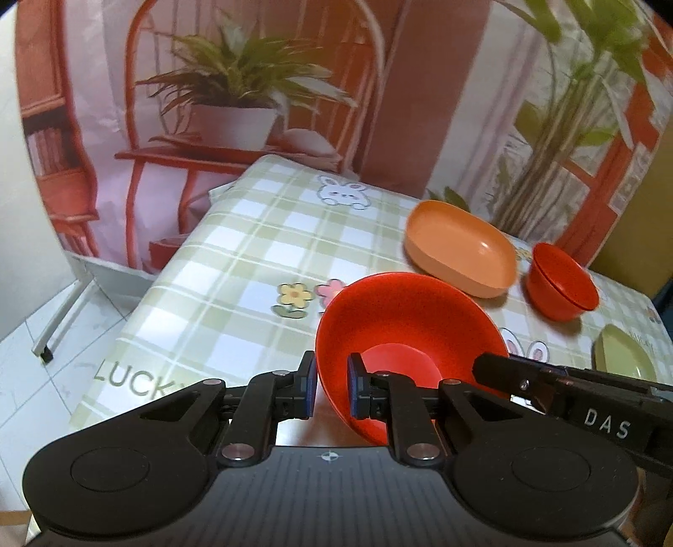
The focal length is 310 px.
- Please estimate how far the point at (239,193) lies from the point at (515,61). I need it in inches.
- 15.9 inches.
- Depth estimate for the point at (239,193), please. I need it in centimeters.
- 36.8 centimeters.
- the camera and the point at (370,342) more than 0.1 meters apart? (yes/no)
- Yes.
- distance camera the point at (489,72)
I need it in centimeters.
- 31.1 centimeters.
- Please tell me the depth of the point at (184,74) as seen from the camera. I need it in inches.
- 13.8 inches.
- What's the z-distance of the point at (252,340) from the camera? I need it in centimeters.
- 23.2 centimeters.
